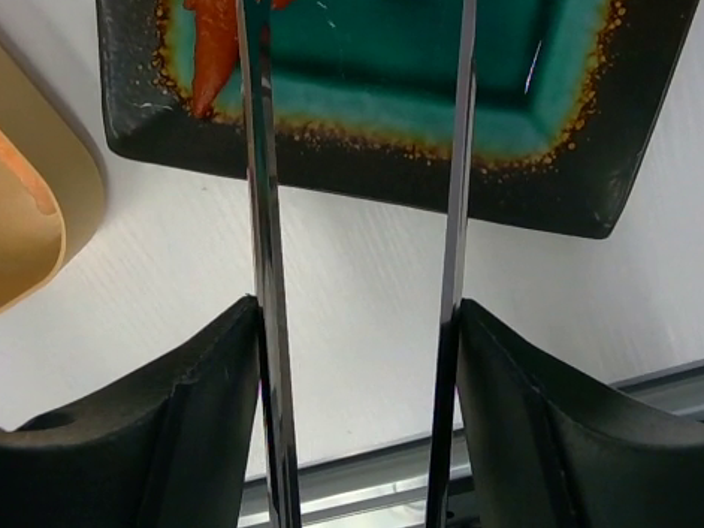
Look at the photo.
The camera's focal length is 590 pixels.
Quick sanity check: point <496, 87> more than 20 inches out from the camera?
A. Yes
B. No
B
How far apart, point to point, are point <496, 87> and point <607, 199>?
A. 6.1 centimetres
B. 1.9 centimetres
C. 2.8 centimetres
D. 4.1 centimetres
A
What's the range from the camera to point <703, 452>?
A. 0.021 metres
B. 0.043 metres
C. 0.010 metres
B
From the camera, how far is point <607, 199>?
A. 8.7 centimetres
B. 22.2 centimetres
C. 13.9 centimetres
B
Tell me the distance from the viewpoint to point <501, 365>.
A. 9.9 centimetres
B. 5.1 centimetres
A
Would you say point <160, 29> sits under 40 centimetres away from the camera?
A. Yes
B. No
A
